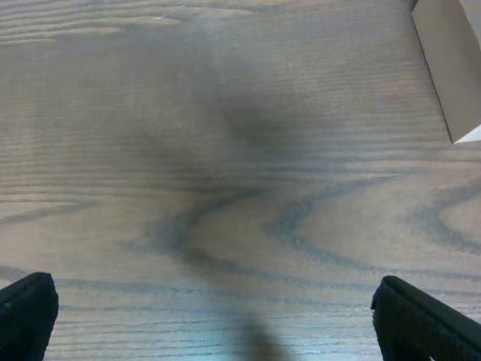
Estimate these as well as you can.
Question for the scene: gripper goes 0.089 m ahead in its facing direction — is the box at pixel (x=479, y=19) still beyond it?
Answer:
Yes.
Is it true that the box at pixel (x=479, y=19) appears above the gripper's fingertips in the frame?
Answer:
Yes.
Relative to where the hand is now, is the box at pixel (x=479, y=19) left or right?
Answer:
Right.
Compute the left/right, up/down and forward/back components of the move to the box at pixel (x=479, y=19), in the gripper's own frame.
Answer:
Right by 0.178 m, up by 0.064 m and forward by 0.177 m.
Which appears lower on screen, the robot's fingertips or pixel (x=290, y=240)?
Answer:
The robot's fingertips.
